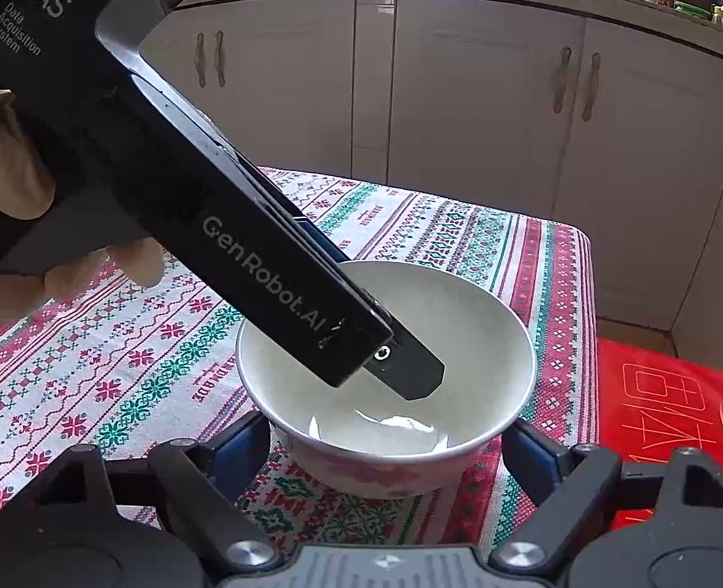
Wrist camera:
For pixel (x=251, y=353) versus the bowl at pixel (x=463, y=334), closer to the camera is pixel (x=251, y=353).
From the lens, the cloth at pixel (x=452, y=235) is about 37 cm away.
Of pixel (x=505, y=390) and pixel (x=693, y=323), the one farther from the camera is pixel (x=693, y=323).
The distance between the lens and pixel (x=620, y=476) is 9 cm.
